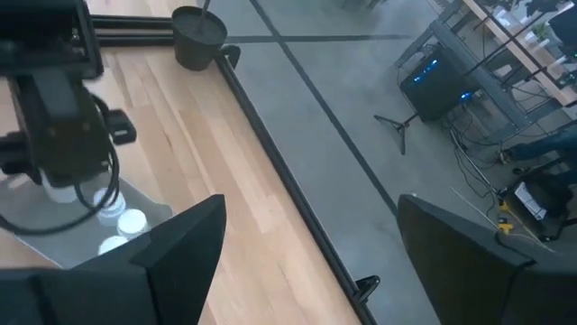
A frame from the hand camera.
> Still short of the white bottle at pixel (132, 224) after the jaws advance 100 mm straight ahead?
yes
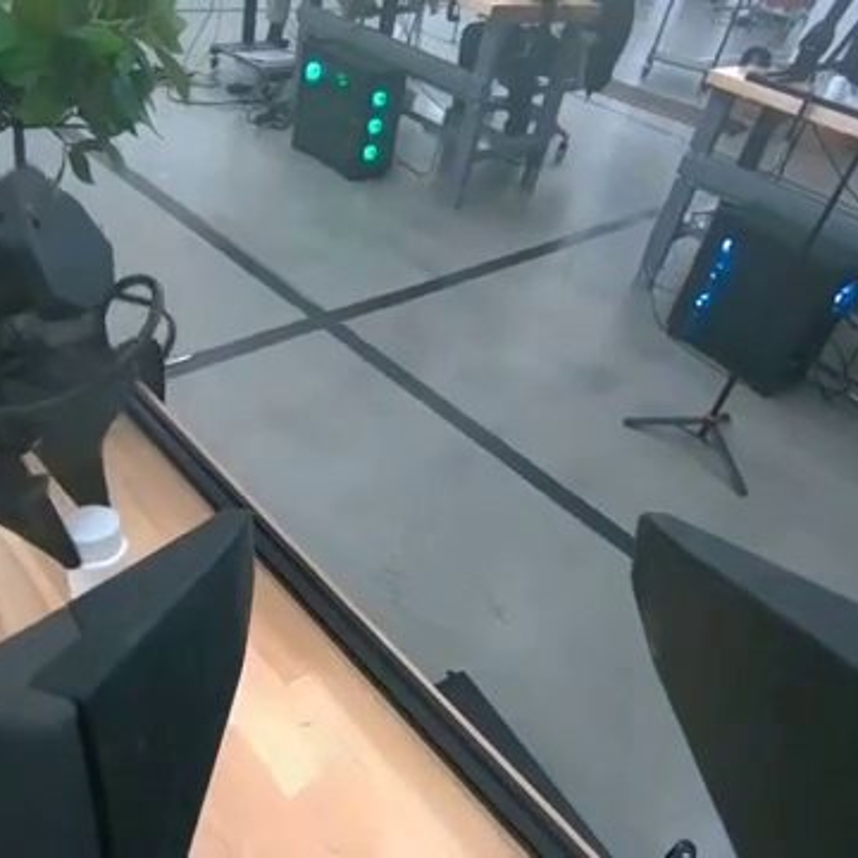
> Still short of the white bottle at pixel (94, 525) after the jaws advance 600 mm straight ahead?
no
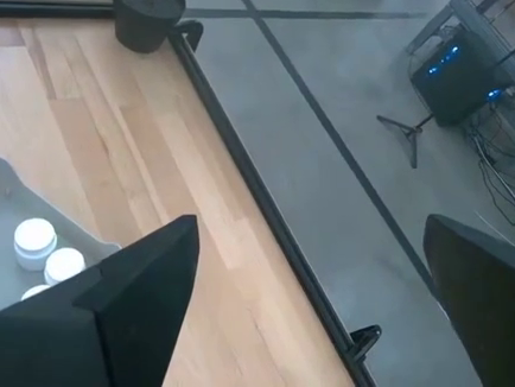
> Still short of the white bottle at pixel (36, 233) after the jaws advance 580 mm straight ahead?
no
